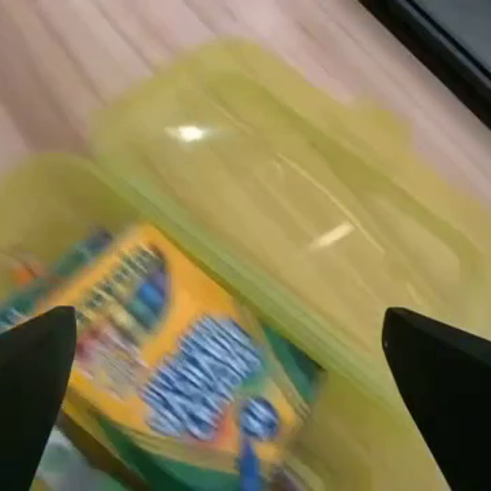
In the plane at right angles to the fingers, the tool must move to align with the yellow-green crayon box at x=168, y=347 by 2.0 centimetres to the left and 3.8 centimetres down.
